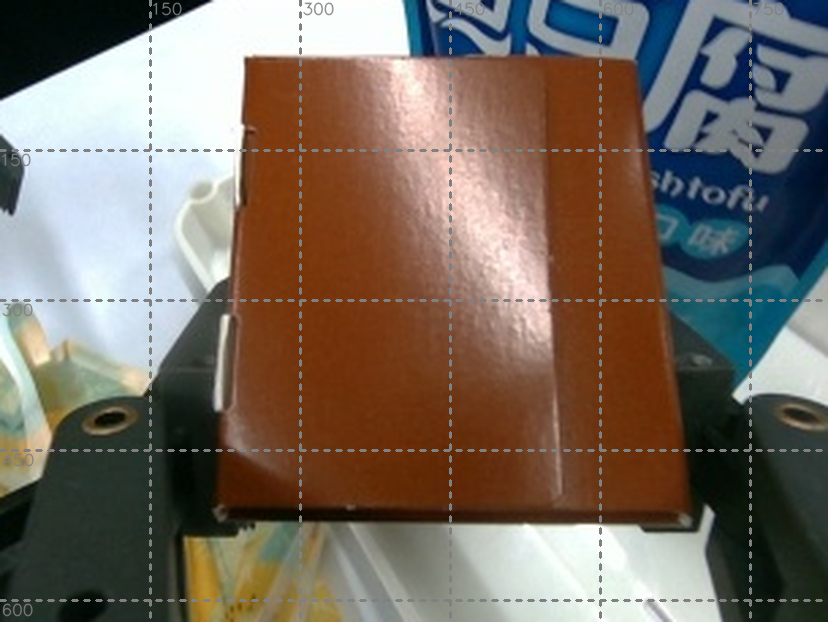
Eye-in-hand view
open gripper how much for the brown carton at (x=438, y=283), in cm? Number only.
5.7
